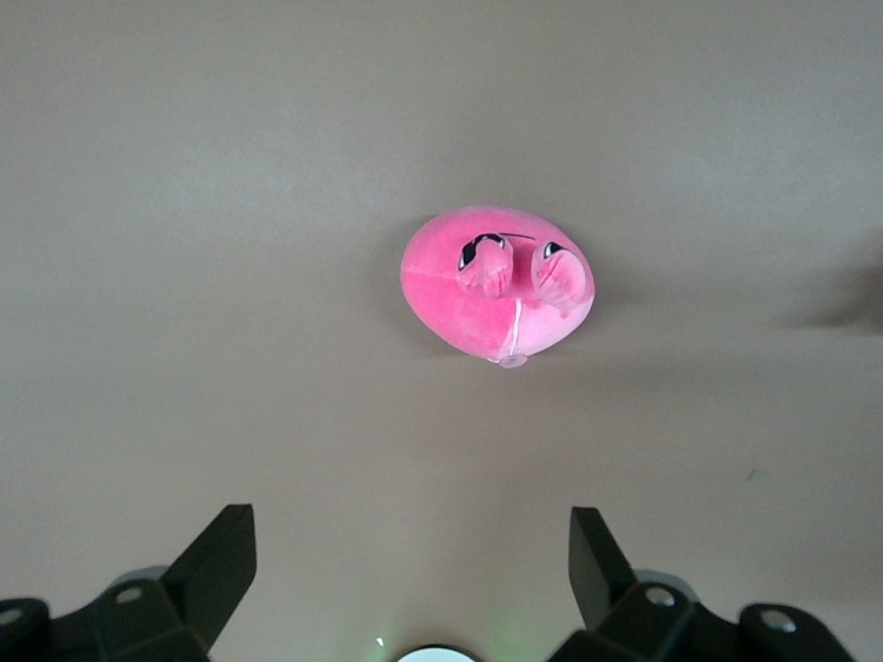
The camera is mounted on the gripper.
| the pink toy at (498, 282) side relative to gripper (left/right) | right |
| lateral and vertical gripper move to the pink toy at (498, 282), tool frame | right 5.1 centimetres, up 8.2 centimetres |
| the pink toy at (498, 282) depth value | 41.9 centimetres |
